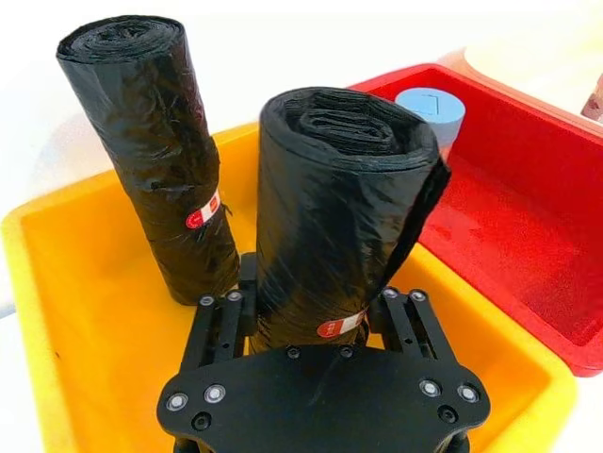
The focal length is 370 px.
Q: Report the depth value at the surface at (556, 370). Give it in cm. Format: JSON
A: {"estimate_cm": 14.9}
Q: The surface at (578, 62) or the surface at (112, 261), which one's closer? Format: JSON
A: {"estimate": "surface at (112, 261)"}
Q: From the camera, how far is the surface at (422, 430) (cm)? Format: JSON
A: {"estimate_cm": 9.3}
